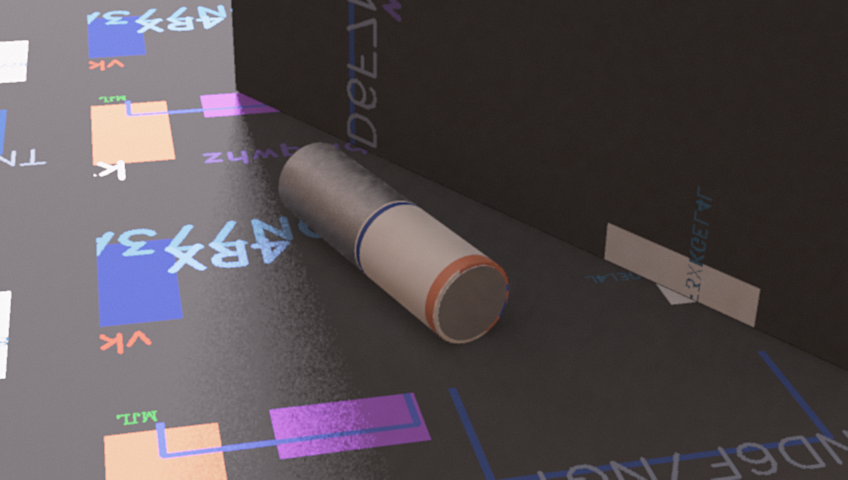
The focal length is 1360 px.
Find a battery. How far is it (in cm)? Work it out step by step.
Location: (395, 243)
Opposite edges: (365, 273), (419, 208)
Size in the image = sqrt((419 - 365)^2 + (273 - 208)^2) = 85 px
Real size ≈ 1.7 cm
Depth = focal length * real size / size in the image = 1360 * 1.7 / 85 = 27.2 cm
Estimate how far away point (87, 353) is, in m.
0.27
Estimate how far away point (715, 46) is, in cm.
26.2
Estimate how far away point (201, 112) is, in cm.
37.1
